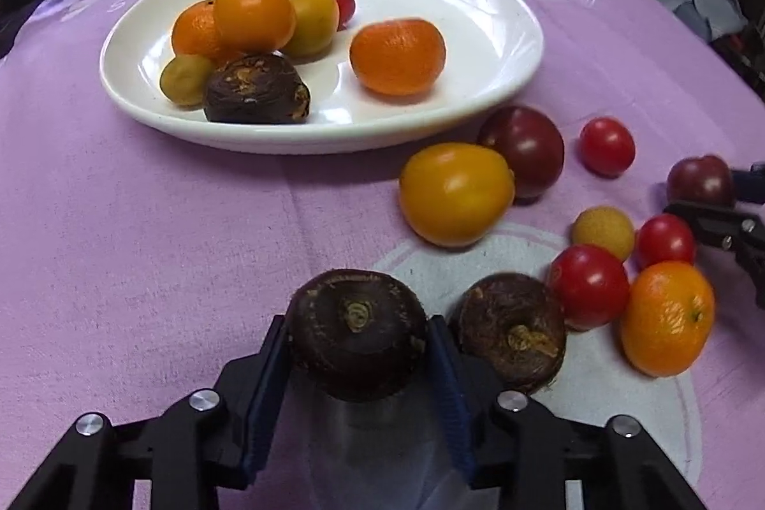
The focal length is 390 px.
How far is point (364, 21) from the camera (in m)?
0.231
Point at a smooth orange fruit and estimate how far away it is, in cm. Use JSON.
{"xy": [669, 315], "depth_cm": 9.9}
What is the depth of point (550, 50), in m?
0.234
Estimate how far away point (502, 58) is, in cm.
19.7
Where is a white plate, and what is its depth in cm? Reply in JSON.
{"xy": [491, 33], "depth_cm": 21.5}
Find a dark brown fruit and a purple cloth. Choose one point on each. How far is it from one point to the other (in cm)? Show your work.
Dark brown fruit: pixel (357, 327), depth ≈ 10.8 cm
Purple cloth: pixel (52, 261), depth ≈ 13.6 cm
Gap in the image plane ≈ 13.6 cm
Depth gap = 13.6 − 10.8 = 2.8 cm
Distance = √(gap in the image plane² + depth gap²) = √(13.6² + 2.8²) = 13.9 cm
